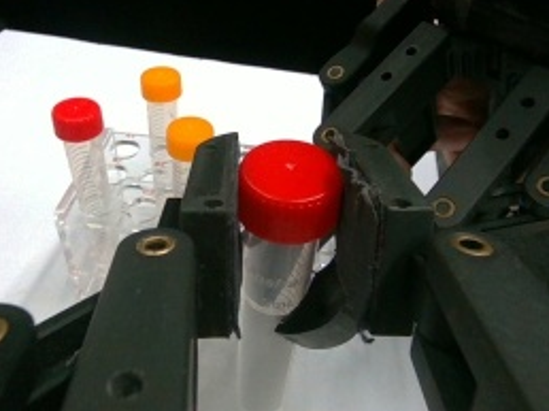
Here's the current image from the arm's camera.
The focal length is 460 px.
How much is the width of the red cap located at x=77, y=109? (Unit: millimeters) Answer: 20 mm
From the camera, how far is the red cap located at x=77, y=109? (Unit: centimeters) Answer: 20.1 cm
